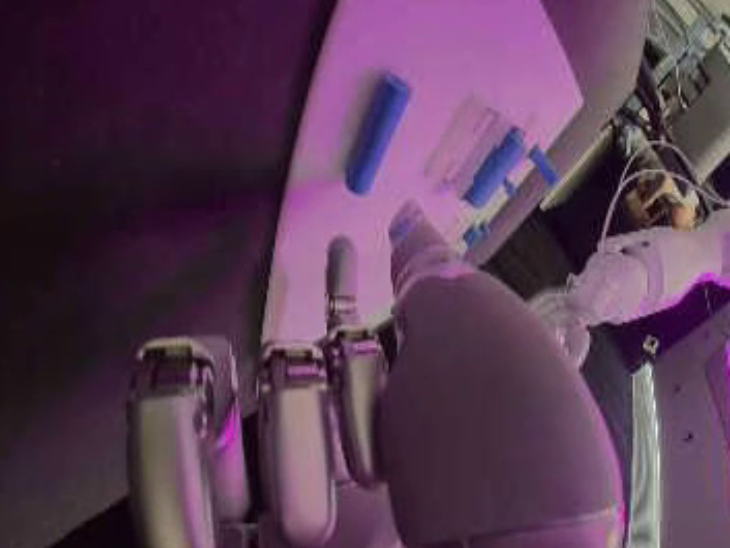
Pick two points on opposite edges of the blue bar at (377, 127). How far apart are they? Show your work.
Actual size ~ 4.9 cm
Edge pixels: (351, 192), (398, 77)
Size in the image = sqrt((398 - 351)**2 + (192 - 77)**2) = 124 px
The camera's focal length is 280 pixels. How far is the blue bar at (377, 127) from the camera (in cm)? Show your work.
Distance from the camera = focal length * actual size / size in the image = 280 * 4.9 / 124 = 11.1 cm
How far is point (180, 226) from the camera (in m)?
0.096
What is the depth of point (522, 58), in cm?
15.2
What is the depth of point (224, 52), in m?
0.062
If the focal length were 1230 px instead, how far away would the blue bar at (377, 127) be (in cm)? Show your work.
Distance from the camera = focal length * actual size / size in the image = 1230 * 4.9 / 124 = 48.6 cm
